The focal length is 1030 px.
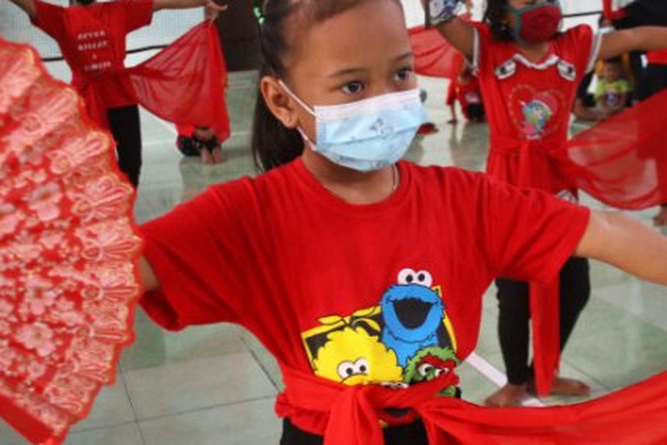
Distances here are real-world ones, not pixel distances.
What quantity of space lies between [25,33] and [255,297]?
830 cm

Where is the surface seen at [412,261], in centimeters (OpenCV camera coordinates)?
(11, 5, 138)

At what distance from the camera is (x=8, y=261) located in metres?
1.09

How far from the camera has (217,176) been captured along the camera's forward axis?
7985 mm

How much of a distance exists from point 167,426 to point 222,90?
340cm

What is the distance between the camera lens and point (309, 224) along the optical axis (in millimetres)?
1369

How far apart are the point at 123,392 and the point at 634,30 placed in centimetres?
215

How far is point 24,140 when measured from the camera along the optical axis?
3.47ft

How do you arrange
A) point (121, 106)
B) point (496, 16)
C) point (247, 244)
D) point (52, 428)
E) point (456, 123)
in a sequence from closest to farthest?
1. point (52, 428)
2. point (247, 244)
3. point (496, 16)
4. point (121, 106)
5. point (456, 123)

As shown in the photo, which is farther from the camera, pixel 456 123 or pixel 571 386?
pixel 456 123

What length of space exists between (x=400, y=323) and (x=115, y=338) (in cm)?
40

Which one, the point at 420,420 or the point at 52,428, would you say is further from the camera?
the point at 420,420

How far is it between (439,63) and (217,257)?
6023mm

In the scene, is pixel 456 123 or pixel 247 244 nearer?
pixel 247 244

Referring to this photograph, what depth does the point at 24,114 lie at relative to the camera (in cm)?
105

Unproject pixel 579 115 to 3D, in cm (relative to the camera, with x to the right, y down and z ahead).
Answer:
(212, -92, 884)

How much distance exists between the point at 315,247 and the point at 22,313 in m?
0.41

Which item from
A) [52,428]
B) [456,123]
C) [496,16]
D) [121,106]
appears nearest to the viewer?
[52,428]

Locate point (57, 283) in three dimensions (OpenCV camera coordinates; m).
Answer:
(-0.30, 0.07, 1.11)

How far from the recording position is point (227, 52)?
1370 cm

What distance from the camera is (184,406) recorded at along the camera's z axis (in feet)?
11.5

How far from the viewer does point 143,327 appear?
4459mm

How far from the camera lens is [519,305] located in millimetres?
3222
